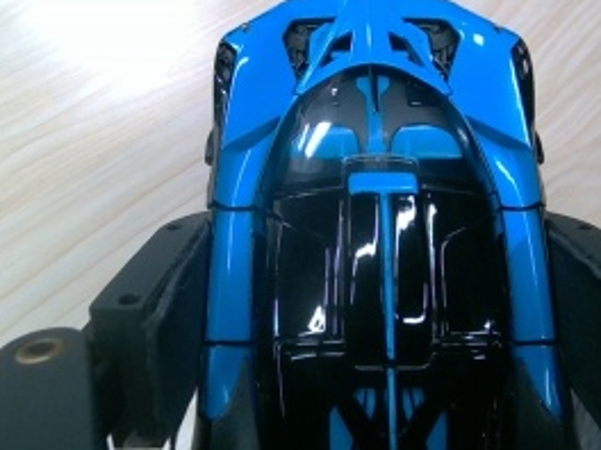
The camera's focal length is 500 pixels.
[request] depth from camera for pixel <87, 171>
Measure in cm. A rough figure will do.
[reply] 21 cm
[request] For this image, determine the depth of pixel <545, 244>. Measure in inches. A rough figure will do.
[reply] 3 in
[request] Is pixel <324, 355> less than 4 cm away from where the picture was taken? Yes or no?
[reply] no
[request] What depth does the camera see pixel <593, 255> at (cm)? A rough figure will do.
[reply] 7 cm
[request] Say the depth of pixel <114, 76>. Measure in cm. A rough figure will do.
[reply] 24 cm
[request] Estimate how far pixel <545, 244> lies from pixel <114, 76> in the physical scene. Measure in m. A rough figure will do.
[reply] 0.22 m
